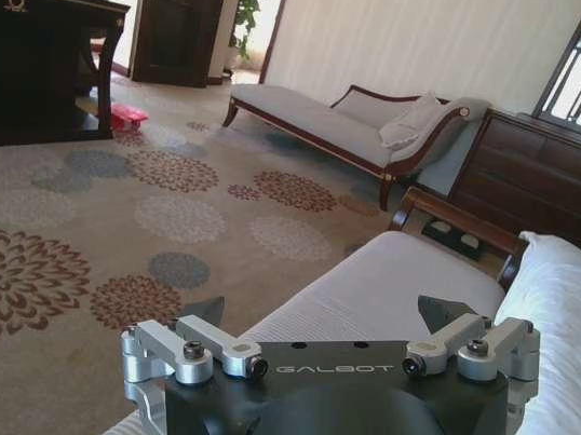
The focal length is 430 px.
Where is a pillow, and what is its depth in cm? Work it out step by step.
Pixel: (403, 131)
Edge pixels: (382, 145), (438, 102)
Apparent size = sqrt((438 - 382)^2 + (145 - 102)^2) = 71 px
Actual size ≈ 51.1 cm
Depth = focal length * actual size / apparent size = 430 * 51.1 / 71 = 309.5 cm
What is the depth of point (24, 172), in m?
2.037
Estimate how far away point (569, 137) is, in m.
2.554
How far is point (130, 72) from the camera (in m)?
4.001
